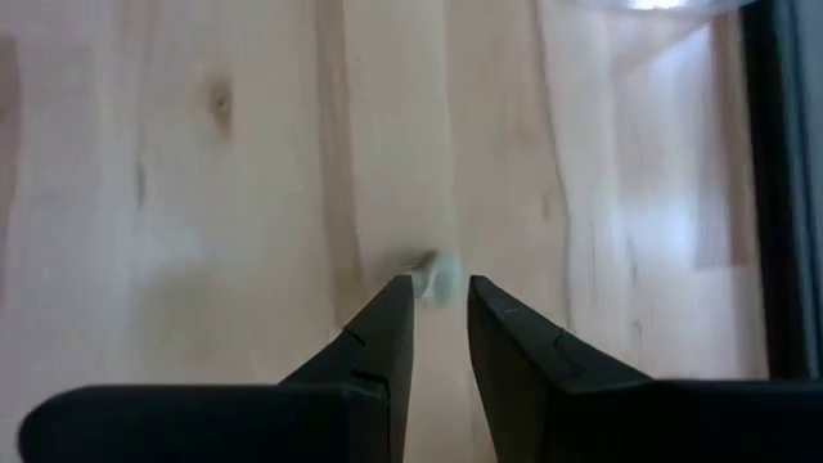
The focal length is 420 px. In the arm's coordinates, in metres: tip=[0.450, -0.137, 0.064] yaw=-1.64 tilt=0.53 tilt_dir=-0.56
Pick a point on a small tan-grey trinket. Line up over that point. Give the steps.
Small tan-grey trinket: at (439, 278)
Going straight down, the gripper lands at: (392, 289)
Offset right in the picture: about 0.014 m
Offset up in the picture: about 0.005 m
Picture right, in the arm's axes = (cos(yaw), sin(yaw)) = (cos(-1.64), sin(-1.64)) = (-0.069, -0.998)
Picture up, in the arm's axes = (-sin(yaw), cos(yaw)) = (0.998, -0.069)
Move = offset right * picture right + offset up * picture up = 0.014 * (-0.069, -0.998) + 0.005 * (0.998, -0.069) = (0.004, -0.014) m
Goal = tip + move = (0.450, -0.137) + (0.004, -0.014) = (0.454, -0.151) m
Distance to move = sqrt(0.004^2 + (-0.014)^2) = 0.015 m
Lined up before moving (within 0.02 m)? 0.015 < 0.02, so yes
